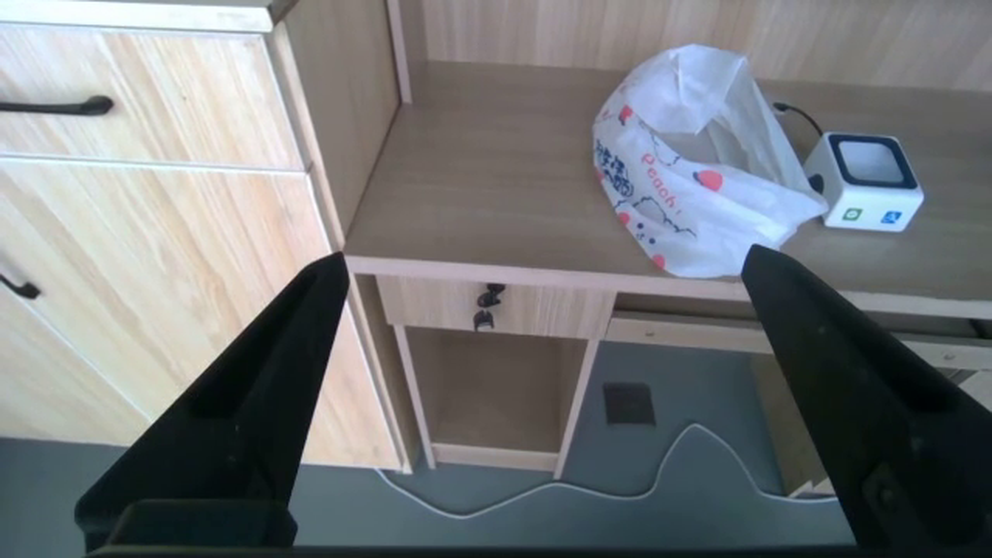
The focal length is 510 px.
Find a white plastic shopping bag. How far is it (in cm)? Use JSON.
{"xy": [710, 194], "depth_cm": 47.4}
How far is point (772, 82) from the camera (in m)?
0.74
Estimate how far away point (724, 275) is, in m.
0.49
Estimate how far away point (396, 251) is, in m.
0.52
